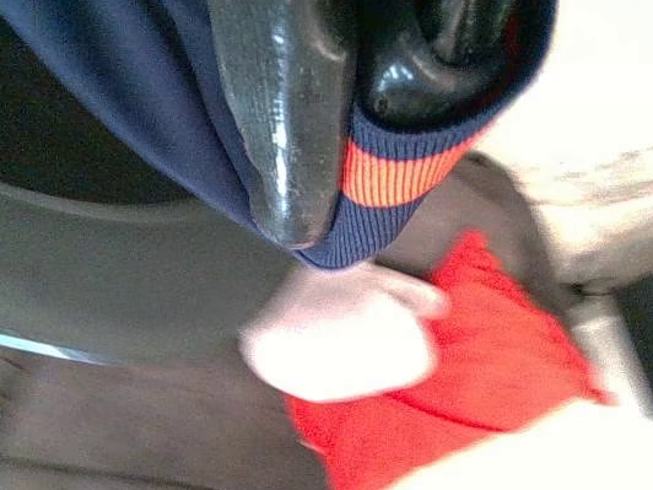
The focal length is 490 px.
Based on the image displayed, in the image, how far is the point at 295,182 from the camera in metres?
0.067

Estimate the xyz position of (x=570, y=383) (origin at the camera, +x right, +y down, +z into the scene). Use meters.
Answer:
(0.379, 0.216, 0.751)

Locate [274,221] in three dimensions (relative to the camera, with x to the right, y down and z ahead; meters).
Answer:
(-0.008, -0.004, 0.077)

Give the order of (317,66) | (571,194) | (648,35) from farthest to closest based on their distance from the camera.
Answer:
(571,194) → (648,35) → (317,66)

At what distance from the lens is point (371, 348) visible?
652 mm

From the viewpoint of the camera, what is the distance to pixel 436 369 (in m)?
0.785

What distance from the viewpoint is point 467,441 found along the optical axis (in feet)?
2.762

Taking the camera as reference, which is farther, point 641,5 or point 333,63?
point 641,5

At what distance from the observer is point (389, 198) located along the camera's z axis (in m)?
0.068

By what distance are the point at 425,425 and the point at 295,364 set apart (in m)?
0.310

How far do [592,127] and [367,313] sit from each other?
0.699 meters

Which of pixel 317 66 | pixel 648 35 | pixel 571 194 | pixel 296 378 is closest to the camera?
pixel 317 66

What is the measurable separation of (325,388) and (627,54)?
0.805 m

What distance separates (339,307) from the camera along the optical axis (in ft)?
2.174

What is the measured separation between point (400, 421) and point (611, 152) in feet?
2.465

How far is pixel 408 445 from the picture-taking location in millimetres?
838

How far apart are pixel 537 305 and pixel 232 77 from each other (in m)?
0.850

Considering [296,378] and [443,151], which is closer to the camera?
[443,151]

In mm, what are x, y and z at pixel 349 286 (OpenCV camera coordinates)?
(31, 58, 678)

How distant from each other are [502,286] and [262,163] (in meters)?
0.749

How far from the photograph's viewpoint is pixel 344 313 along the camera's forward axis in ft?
2.159

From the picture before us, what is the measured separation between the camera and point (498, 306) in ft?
2.419

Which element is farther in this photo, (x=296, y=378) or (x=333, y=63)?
(x=296, y=378)
